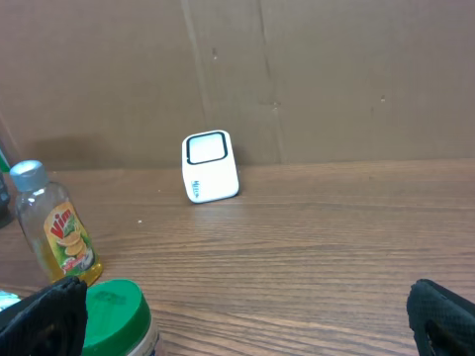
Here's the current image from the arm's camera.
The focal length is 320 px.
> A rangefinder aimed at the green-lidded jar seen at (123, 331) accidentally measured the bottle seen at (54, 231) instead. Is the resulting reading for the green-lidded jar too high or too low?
too high
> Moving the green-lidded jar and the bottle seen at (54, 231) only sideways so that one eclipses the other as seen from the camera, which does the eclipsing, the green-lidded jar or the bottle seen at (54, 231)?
the green-lidded jar
